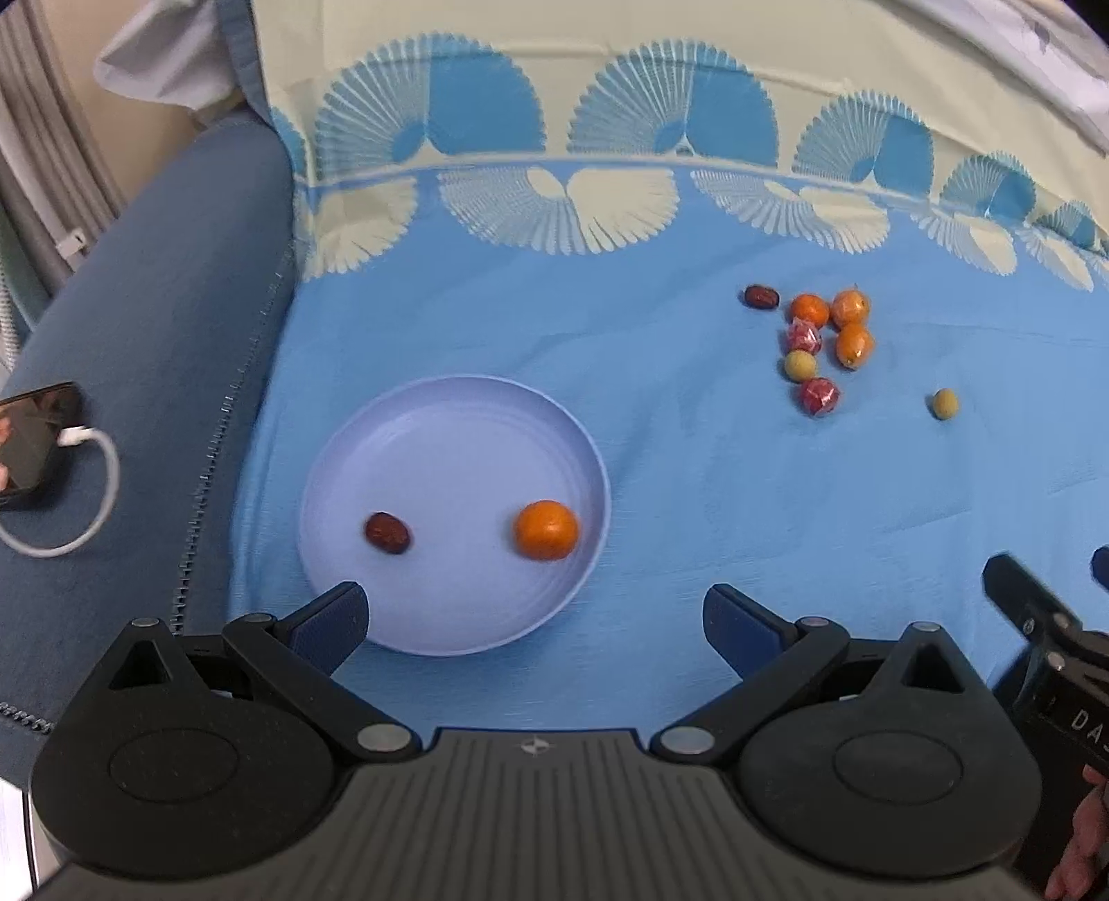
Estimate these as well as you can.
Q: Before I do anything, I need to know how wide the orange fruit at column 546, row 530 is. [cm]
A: Probably around 4.0 cm.
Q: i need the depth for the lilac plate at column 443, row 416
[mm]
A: Around 367 mm.
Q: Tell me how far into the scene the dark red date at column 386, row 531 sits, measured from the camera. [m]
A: About 0.308 m.
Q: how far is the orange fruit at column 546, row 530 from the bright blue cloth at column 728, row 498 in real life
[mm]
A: Estimated: 132 mm.
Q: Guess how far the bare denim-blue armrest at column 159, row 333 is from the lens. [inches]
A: That's 11.0 in.
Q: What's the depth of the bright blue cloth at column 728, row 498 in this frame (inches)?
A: Looks like 13.2 in.
